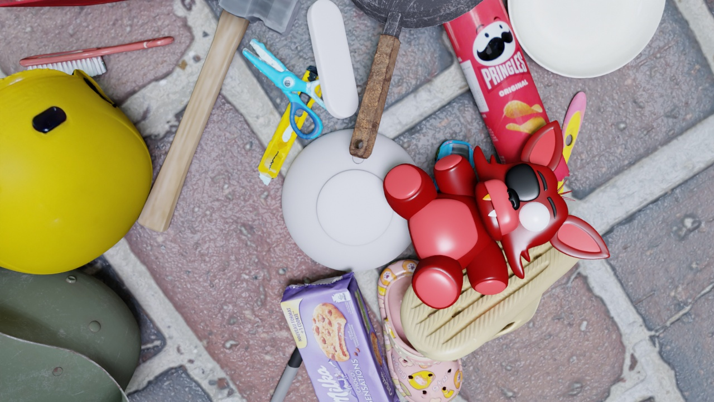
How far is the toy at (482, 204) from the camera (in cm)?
53.9
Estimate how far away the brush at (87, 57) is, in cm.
58.9
